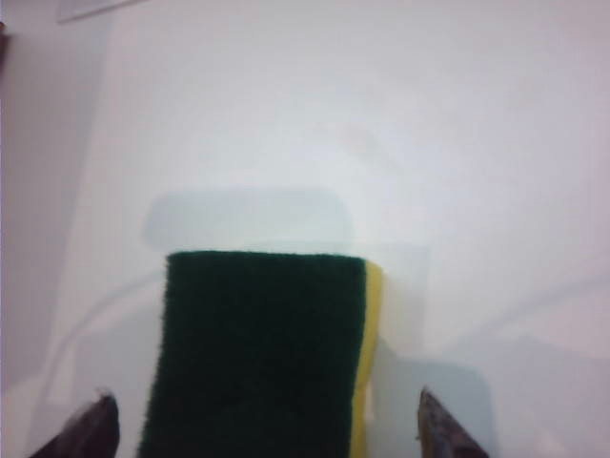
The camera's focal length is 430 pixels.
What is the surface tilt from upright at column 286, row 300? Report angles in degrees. 87 deg.
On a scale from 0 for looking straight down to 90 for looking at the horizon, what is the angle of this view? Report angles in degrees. 25 deg.
